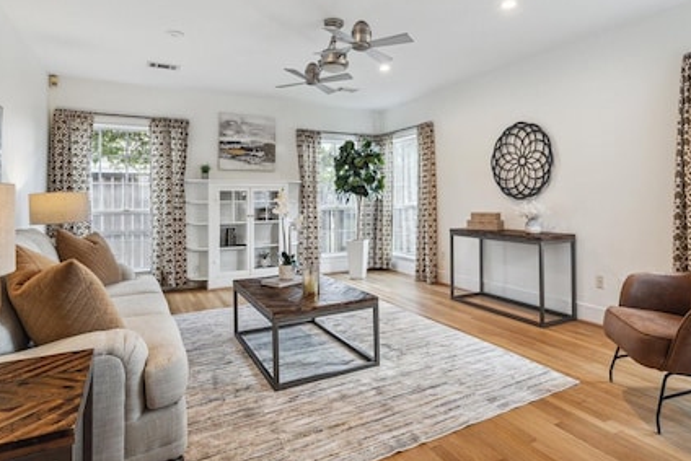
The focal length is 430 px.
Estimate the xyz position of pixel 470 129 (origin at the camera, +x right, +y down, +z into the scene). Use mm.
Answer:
(1519, -1229, 5005)

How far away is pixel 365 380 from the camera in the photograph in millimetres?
2785

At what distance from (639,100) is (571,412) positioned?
2.53m

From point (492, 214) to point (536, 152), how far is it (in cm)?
77

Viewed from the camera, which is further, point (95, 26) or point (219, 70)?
point (219, 70)

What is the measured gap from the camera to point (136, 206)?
5.65m

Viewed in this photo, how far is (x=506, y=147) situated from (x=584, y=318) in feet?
6.16

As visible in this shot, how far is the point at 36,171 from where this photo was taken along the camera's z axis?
14.9 ft

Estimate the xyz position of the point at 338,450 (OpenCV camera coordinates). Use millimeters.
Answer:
(-20, 998, 2081)

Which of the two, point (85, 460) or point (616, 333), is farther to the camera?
point (616, 333)

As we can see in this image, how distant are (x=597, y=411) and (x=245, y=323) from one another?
9.39ft

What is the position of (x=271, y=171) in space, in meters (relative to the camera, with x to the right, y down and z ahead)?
(-1.02, -0.86, 6.21)

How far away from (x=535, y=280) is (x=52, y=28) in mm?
4929

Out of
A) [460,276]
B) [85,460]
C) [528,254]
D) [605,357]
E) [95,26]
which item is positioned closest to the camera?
[85,460]

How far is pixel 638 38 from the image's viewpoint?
126 inches

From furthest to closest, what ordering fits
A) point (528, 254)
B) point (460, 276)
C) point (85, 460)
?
point (460, 276) > point (528, 254) > point (85, 460)

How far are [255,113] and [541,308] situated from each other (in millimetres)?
4421

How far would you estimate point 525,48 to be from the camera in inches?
153

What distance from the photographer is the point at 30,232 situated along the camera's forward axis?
3270 millimetres

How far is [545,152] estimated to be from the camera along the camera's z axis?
160 inches

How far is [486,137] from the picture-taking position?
478 centimetres

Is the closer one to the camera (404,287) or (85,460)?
(85,460)

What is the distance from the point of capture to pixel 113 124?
5.39 meters
